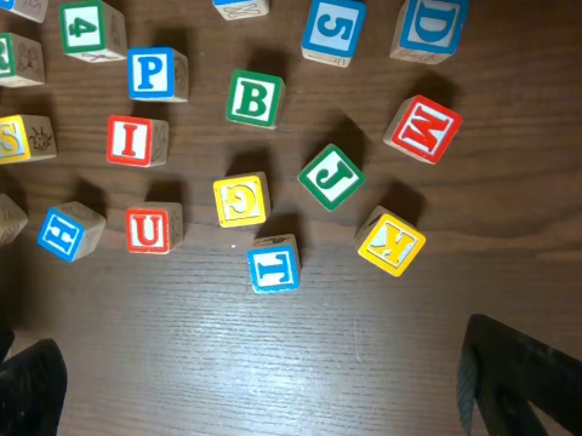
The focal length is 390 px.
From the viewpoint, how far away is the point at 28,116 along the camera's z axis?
0.826 ft

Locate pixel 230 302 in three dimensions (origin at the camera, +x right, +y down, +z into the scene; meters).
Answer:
(-0.046, 0.063, 0.293)

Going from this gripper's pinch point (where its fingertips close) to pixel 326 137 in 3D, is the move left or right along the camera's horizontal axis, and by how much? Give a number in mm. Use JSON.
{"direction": "right", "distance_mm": 33}

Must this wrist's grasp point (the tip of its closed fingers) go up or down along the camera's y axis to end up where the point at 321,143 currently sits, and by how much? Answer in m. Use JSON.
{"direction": "up", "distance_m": 0.084}

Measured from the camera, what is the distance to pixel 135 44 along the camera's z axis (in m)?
0.261

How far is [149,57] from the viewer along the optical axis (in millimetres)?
232

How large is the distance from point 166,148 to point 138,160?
1.16 inches

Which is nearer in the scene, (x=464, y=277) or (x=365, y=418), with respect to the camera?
(x=464, y=277)

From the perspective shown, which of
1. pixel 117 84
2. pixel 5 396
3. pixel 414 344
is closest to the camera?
pixel 5 396

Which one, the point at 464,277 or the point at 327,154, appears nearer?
the point at 327,154

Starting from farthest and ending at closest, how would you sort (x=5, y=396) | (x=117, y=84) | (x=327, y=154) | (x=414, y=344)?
(x=414, y=344) → (x=117, y=84) → (x=327, y=154) → (x=5, y=396)

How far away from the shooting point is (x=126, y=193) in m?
0.281

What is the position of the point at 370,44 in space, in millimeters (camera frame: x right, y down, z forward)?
(49, -110, 253)

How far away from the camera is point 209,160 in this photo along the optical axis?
0.896ft

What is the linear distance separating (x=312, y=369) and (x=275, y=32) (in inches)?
9.49

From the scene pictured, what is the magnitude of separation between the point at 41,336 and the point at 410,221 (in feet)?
1.009

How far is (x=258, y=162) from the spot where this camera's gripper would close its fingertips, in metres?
0.192

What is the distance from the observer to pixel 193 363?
30.5 centimetres

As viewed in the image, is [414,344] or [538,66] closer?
[538,66]

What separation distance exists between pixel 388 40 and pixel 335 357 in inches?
8.70

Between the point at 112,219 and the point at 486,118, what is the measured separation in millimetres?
266

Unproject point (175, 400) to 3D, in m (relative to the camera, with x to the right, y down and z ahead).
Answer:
(-0.095, 0.149, 0.313)

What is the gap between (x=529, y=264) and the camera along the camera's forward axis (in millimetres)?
274

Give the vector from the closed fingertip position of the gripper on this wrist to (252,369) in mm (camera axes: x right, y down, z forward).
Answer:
(-20, 83, 208)

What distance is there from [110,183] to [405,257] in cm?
21.1

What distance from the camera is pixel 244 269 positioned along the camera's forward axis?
0.287 meters

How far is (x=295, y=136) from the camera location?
0.267 m
